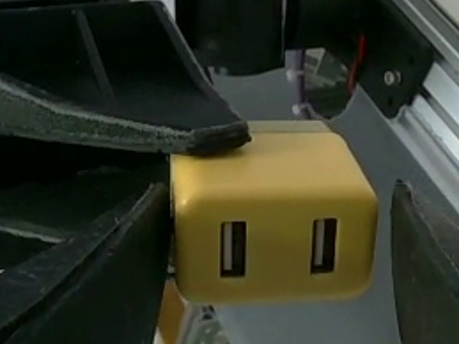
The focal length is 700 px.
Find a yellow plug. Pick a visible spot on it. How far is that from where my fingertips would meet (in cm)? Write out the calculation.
Where the fingertips would meet: at (278, 196), depth: about 14.9 cm
Yellow plug: at (275, 215), depth: about 13.5 cm
Forward = object depth - fingertip depth = 13.5 - 14.9 = -1.4 cm
Right of the fingertips: about 0.0 cm
Down from the fingertips: about 0.2 cm
Distance = sqrt(forward^2 + right^2 + down^2) = sqrt((-1.4)^2 + 0.0^2 + 0.2^2) = 1.4 cm
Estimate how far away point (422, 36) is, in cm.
49.5
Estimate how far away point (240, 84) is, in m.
0.730
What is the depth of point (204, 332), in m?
0.869
